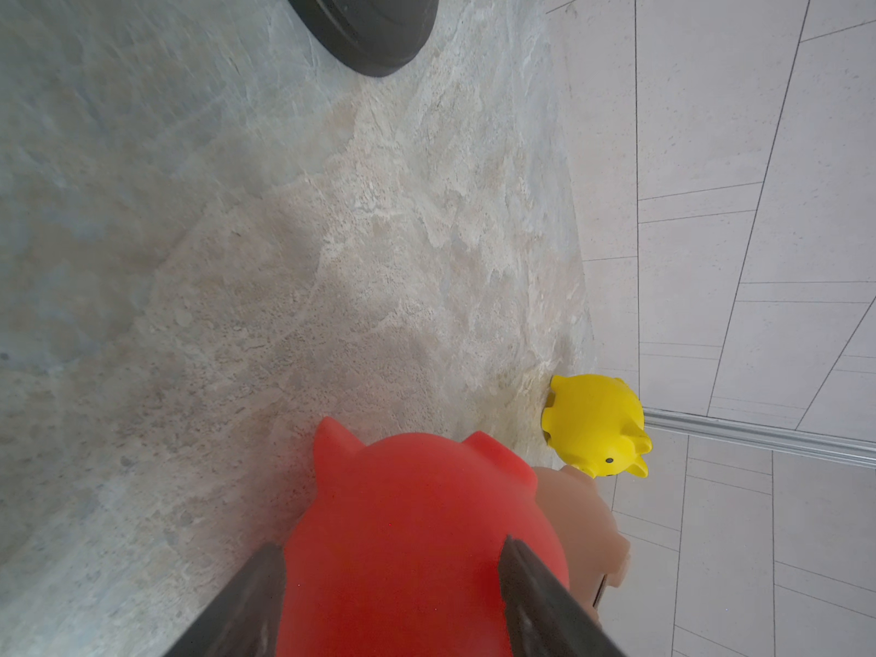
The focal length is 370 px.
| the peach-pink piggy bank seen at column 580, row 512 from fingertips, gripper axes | right 0.131 m / down 0.127 m / forward 0.118 m |
